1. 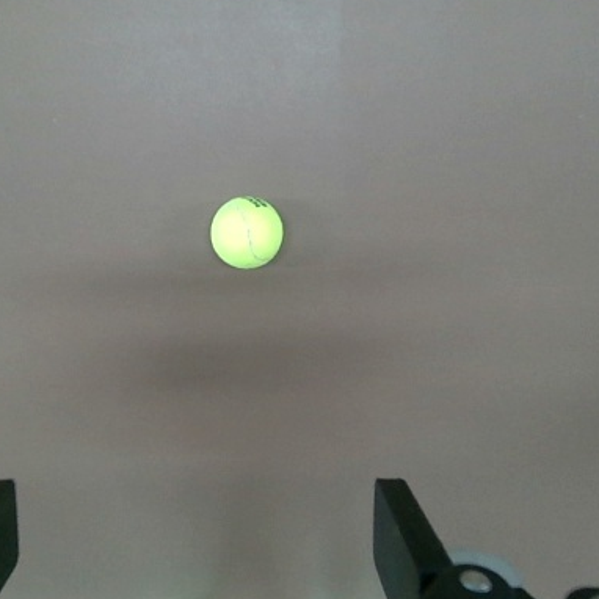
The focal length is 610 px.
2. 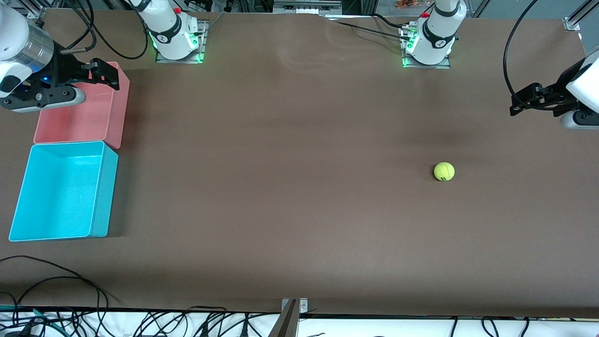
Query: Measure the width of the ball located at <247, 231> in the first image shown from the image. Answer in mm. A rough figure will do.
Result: 68
